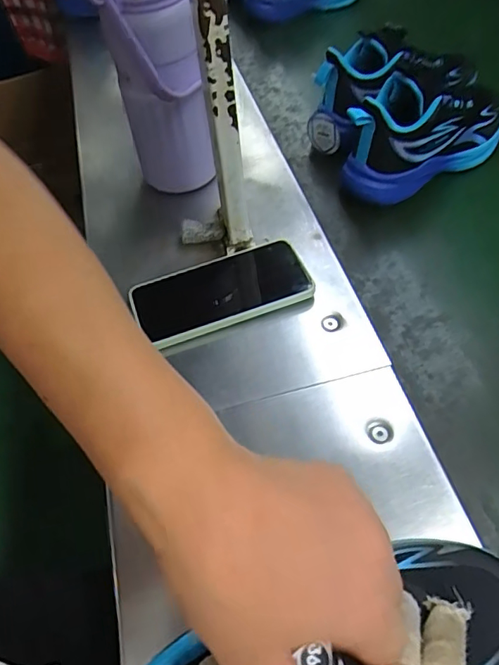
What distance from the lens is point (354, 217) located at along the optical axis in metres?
0.587

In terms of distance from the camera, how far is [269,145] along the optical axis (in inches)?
24.88

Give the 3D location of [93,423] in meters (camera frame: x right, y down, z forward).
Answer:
(-0.053, 0.031, 0.180)

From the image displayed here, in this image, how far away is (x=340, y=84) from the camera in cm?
59.2

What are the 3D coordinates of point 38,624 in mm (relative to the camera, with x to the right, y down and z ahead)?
(-142, 196, 354)

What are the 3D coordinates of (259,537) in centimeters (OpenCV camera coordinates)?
(0.3, 6.9, 17.9)

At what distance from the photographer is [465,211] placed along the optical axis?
0.570 m

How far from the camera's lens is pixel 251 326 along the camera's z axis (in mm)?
476

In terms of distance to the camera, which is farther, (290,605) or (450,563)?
(450,563)

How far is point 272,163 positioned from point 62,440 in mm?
1136

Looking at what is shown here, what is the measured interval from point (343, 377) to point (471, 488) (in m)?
0.123

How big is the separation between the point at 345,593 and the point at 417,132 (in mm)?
470

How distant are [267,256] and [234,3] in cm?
74.3

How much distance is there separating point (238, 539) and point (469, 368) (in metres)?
0.330

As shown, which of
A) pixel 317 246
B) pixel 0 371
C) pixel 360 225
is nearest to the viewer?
pixel 317 246

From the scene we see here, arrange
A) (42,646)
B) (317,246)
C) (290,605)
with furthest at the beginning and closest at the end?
(317,246) > (42,646) > (290,605)

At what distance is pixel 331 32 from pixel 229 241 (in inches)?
22.41

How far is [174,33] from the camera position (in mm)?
455

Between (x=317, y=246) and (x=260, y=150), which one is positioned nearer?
(x=317, y=246)

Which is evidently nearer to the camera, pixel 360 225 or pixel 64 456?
pixel 360 225

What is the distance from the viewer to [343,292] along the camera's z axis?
48.0 centimetres

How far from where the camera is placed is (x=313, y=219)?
0.541m

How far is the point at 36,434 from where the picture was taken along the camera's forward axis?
1460 mm
